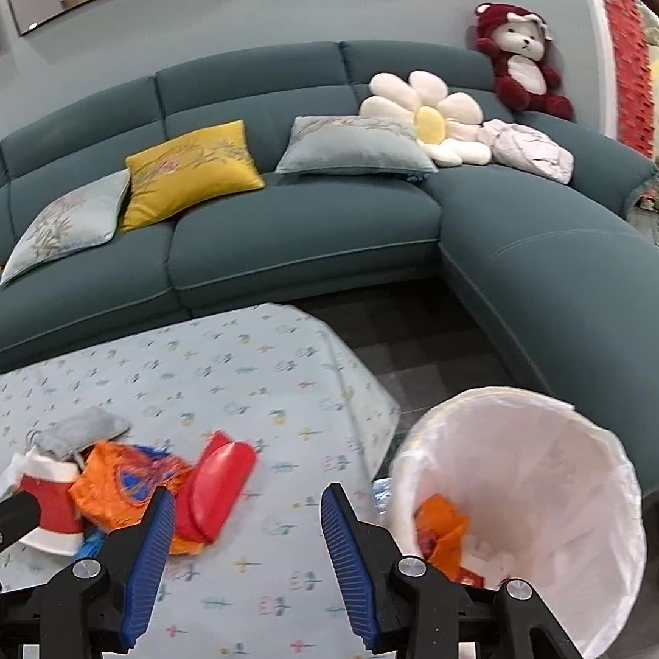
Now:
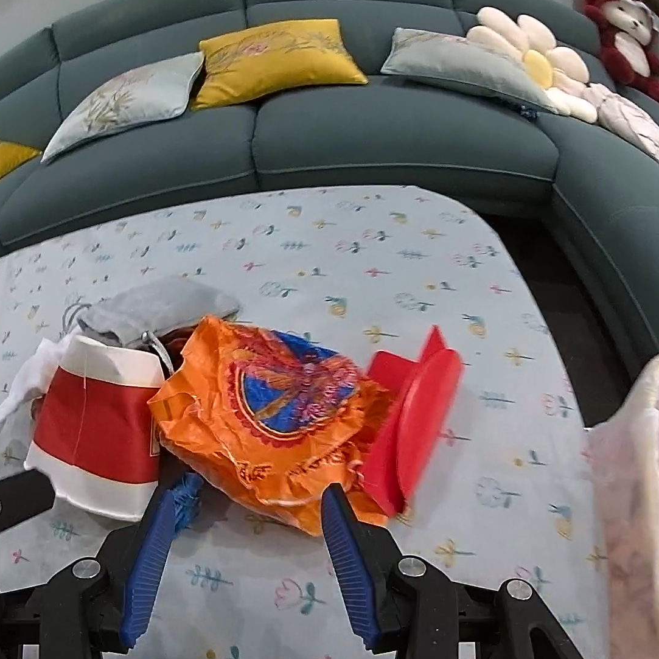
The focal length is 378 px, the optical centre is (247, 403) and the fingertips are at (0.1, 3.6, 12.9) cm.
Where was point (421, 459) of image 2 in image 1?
[222, 510]
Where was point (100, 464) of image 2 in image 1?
[50, 525]
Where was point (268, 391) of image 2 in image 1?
[133, 479]
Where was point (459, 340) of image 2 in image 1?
[263, 430]
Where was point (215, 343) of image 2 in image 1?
[103, 455]
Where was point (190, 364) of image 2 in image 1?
[91, 468]
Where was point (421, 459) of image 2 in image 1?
[221, 510]
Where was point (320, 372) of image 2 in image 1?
[160, 465]
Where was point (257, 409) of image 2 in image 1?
[128, 489]
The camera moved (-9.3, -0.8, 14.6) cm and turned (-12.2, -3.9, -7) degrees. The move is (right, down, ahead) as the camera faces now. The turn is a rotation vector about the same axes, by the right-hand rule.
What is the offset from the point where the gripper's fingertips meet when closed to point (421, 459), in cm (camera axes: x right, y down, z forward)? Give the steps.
Same point in image 1: (222, 510)
Lens distortion: too large to triangulate
Estimated depth ~ 16.6 cm
Right of the camera ~ 8.3 cm
Down from the camera ~ 2.7 cm
Offset = (right, down, depth) - fingertips = (8.3, 2.7, 16.6) - (0.1, 3.6, 12.9) = (8.2, -0.9, 3.7) cm
Is that point where the fingertips would close? no
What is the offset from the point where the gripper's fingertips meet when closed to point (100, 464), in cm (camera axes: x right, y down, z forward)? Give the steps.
Same point in image 1: (50, 525)
Lens distortion: too large to triangulate
Estimated depth ~ 17.8 cm
Right of the camera ~ -7.4 cm
Down from the camera ~ 3.1 cm
Offset = (right, down, depth) - fingertips = (-7.4, 3.1, 17.8) - (0.1, 3.6, 12.9) = (-7.5, -0.5, 4.9) cm
Is that point where the fingertips would close? no
